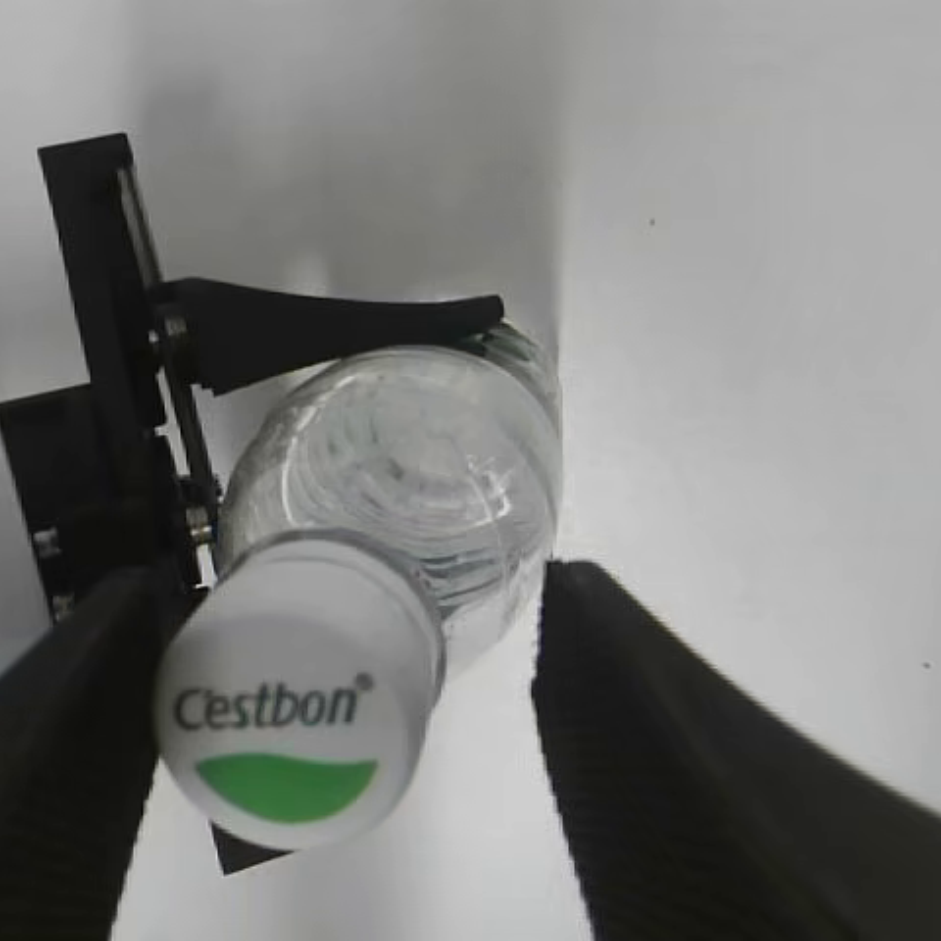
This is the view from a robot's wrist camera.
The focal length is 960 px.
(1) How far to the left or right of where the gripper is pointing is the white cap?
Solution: Something like 0.6cm to the left.
